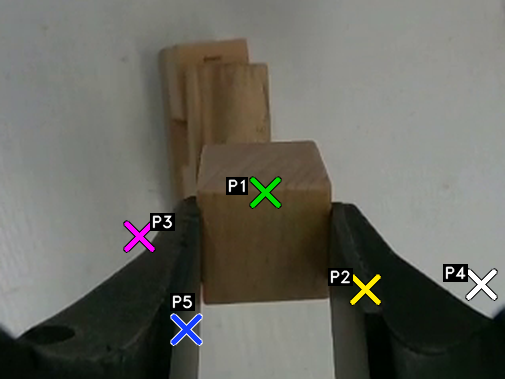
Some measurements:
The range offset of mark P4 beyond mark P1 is 20.6 cm.
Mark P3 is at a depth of 29.1 cm.
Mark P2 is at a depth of 9.2 cm.
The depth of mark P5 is 9.2 cm.
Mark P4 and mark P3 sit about 18.7 cm from each other.
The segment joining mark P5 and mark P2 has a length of 2.6 cm.
